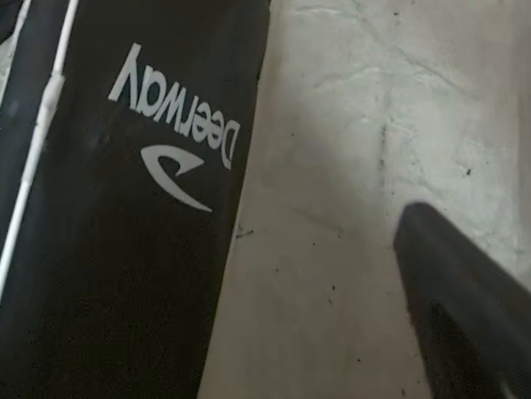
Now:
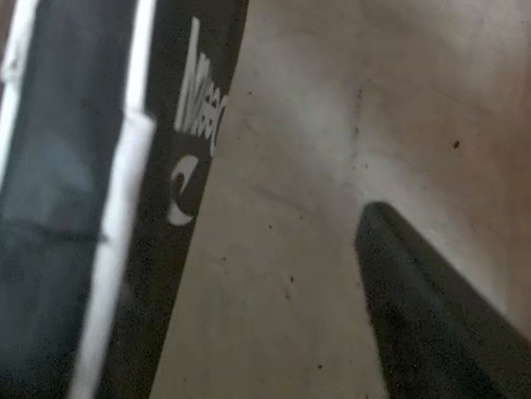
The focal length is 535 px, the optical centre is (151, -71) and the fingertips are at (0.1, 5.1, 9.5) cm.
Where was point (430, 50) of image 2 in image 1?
[442, 91]
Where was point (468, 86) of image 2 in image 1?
[475, 120]
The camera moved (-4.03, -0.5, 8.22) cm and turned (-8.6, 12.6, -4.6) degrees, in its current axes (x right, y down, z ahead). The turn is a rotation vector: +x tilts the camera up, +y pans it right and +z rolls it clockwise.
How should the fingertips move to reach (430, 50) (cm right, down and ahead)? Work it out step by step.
Match in image 1: (442, 91)
Lens distortion: small
With the camera's turn undone = (442, 91) rotated by (8.6, -12.6, 4.6) degrees = (288, 12)
Parallax in x = 288 − 430 = -142 px
Pixels from centre = 288 − 151 = 137 px
Depth = (focal length × move right − pixels from centre × move ahead) ÷ parallax = (535 × (-4.03) − 137 × 8.22) ÷ (-142) = (-2156.05 − 1126.14) ÷ (-142) = -3282.19 ÷ (-142) = 23.1 cm
Right of the camera ≈ 12.1 cm
Down from the camera ≈ 4.9 cm
Offset = (right, down, depth) − fingertips = (12.1, 4.9, 23.1) − (0.1, 5.1, 9.5) = (12.0, -0.2, 13.6) cm
Between the fingers? no
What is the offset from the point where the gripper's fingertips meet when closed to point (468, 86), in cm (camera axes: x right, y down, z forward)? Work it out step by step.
Match in image 1: (475, 120)
Lens distortion: small
With the camera's turn undone = (475, 120) rotated by (8.6, -12.6, 4.6) degrees = (311, 37)
Parallax in x = 311 − 468 = -157 px
Pixels from centre = 311 − 151 = 160 px
Depth = (focal length × move right − pixels from centre × move ahead) ÷ parallax = (535 × (-4.03) − 160 × 8.22) ÷ (-157) = (-2156.05 − 1315.2) ÷ (-157) = -3471.25 ÷ (-157) = 22.1 cm
Right of the camera ≈ 13.1 cm
Down from the camera ≈ 6.1 cm
Offset = (right, down, depth) − fingertips = (13.1, 6.1, 22.1) − (0.1, 5.1, 9.5) = (13.0, 1.0, 12.6) cm
Between the fingers? no
